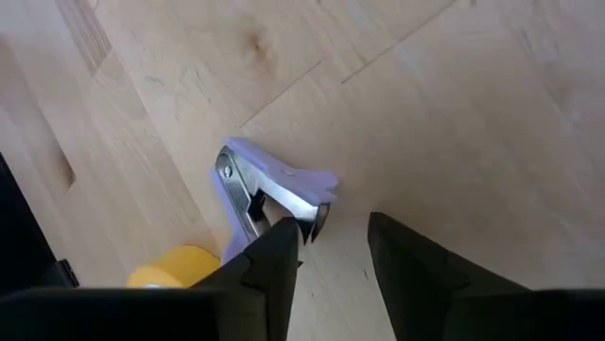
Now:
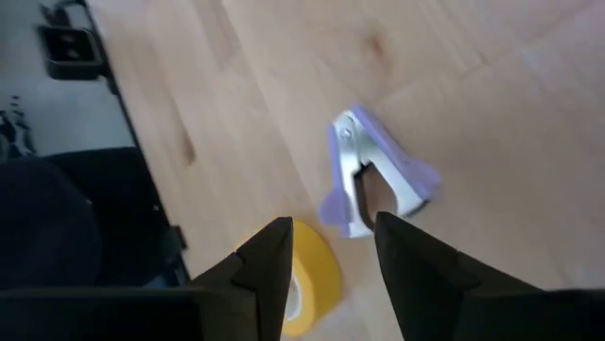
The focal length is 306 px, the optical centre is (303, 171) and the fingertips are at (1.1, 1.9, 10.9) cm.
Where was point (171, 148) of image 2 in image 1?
[45, 169]
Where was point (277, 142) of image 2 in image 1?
[162, 156]
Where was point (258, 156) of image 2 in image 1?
[144, 174]
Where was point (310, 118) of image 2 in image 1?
[195, 128]
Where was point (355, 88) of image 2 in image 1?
[239, 93]
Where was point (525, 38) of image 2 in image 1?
[400, 38]
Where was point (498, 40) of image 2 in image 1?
[376, 40]
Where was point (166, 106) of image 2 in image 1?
[34, 117]
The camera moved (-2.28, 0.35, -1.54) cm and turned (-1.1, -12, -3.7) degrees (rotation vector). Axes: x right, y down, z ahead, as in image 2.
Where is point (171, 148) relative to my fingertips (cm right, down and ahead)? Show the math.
Match in image 1: (45, 169)
Lens distortion: small, but the point shifts too little to triangulate reliably
Depth by eye ≈ 28.2 cm
Right of the camera ≈ -12.3 cm
Down from the camera ≈ -2.2 cm
From the fingertips = (right, down, depth) − fingertips = (-12.3, -2.2, 28.2) − (1.1, 1.9, 10.9) = (-13.4, -4.1, 17.3) cm
Would the fingertips close on that exact spot? no
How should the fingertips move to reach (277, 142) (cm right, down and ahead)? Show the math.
Match in image 1: (162, 156)
Lens distortion: small
Corrected for the turn = (162, 156) rotated by (1.1, 12, 3.7) degrees = (235, 145)
Shift in x = 235 − 277 = -42 px
Pixels from centre = 235 − 303 = -68 px
Depth = (focal length × move right − pixels from centre × move ahead) ÷ shift = (306 × (-2.28) − (-68) × (-1.54)) ÷ (-42) = (-697.68 − 104.72) ÷ (-42) = -802.4 ÷ (-42) = 19.1 cm
Right of the camera = (x − centre x) × depth ÷ focal length = (277 − 303) × 19.1 ÷ 306 = -1.6 cm
Down from the camera = (y − centre y) × depth ÷ focal length = (142 − 171) × 19.1 ÷ 306 = -1.8 cm
From the fingertips = (right, down, depth) − fingertips = (-1.6, -1.8, 19.1) − (1.1, 1.9, 10.9) = (-2.7, -3.7, 8.2) cm
Would the fingertips close on that exact spot? no
